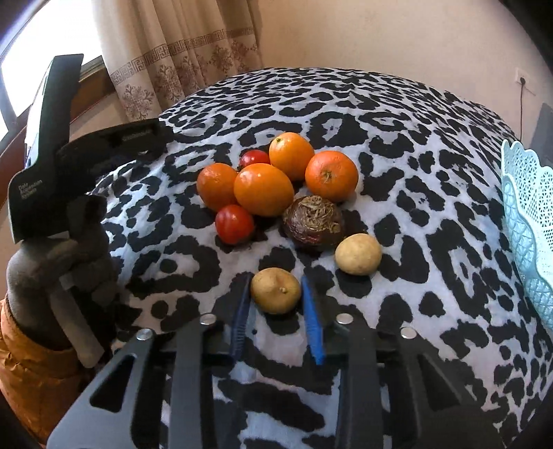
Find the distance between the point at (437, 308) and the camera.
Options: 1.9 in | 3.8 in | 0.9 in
3.8 in
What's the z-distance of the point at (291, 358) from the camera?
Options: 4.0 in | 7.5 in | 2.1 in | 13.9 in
4.0 in
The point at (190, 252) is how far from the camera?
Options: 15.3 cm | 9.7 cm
15.3 cm
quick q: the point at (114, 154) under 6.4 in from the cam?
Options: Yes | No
Yes
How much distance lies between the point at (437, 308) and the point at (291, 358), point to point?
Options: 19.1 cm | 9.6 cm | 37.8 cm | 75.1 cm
9.6 cm
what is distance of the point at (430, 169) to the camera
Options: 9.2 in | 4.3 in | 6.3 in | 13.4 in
6.3 in
